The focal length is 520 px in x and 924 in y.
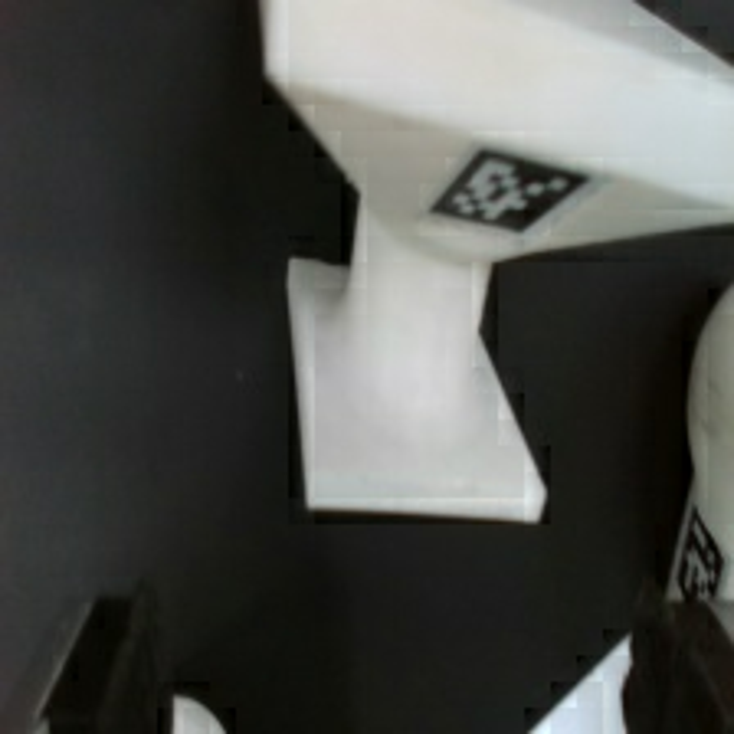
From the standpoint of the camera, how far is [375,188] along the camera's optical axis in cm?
9.4

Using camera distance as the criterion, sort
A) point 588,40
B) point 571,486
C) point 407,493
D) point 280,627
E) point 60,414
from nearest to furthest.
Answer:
1. point 588,40
2. point 407,493
3. point 60,414
4. point 280,627
5. point 571,486

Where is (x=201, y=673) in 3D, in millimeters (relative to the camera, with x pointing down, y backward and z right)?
(57, -169, -55)

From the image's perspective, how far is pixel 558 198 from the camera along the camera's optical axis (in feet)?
0.296

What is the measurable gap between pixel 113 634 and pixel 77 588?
0.098 meters

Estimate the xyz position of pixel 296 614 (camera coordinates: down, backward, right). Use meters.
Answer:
(0.048, -0.174, -0.025)

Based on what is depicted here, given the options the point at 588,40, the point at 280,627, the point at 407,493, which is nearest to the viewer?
the point at 588,40

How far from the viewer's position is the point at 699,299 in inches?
7.77

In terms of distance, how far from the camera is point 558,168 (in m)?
0.082

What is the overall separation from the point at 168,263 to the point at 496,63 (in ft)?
0.343

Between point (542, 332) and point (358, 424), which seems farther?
point (542, 332)

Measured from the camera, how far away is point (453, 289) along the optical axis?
116 mm

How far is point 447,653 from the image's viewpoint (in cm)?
19.4

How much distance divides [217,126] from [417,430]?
7.4 centimetres

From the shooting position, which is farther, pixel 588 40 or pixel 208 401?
pixel 208 401

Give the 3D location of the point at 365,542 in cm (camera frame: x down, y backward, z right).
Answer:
(3.5, -17.7, -0.2)

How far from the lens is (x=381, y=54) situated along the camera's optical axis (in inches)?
2.68

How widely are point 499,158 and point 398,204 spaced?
0.023m

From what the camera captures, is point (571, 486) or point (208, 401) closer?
point (208, 401)

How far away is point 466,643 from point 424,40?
0.154 metres

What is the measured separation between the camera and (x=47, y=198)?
0.135m

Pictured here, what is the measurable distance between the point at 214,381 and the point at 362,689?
0.271 ft

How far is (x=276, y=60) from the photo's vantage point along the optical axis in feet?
0.213
